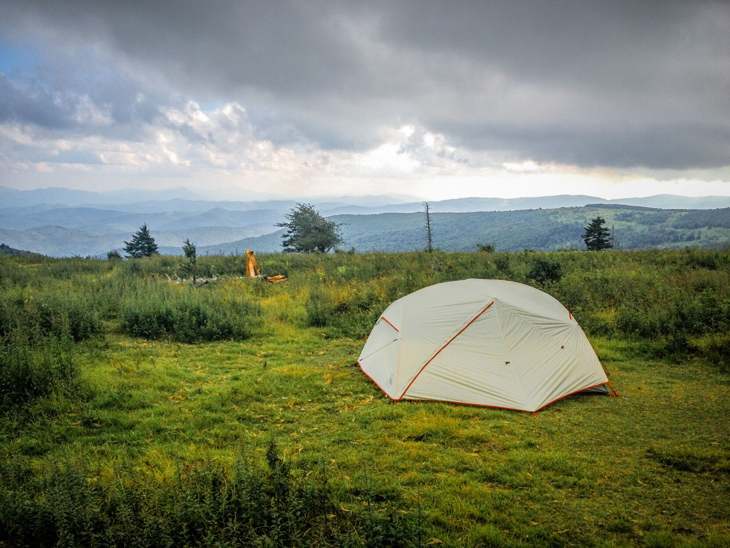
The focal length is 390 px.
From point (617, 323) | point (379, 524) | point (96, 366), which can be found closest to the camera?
point (379, 524)

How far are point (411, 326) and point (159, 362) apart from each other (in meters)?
5.44

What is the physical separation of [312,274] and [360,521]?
46.1ft

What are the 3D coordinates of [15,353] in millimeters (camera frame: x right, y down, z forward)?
(-6120, 1385, 6797)

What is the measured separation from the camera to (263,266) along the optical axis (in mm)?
20234

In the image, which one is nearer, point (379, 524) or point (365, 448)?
point (379, 524)

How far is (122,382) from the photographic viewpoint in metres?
6.93

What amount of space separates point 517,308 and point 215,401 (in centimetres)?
543

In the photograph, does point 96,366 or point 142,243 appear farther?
point 142,243

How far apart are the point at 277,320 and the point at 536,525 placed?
9563 millimetres

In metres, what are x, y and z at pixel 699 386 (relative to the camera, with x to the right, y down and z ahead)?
(5.91, 1.99, 6.85)

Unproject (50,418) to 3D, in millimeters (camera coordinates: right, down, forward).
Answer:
(-4581, 2097, 5648)

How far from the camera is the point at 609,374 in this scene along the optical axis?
24.9 ft

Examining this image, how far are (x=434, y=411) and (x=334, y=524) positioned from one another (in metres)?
3.08

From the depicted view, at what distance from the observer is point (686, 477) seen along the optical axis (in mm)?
4285

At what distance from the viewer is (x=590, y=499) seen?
3.96 meters

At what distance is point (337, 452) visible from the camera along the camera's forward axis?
490 centimetres

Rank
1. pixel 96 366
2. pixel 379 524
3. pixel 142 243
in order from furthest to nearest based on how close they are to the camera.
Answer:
pixel 142 243 → pixel 96 366 → pixel 379 524

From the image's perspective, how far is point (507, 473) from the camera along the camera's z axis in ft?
14.6

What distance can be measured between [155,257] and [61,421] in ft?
65.0

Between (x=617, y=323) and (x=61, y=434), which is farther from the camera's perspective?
(x=617, y=323)

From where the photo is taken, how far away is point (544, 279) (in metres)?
13.5

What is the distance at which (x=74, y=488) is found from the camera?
3.38 m
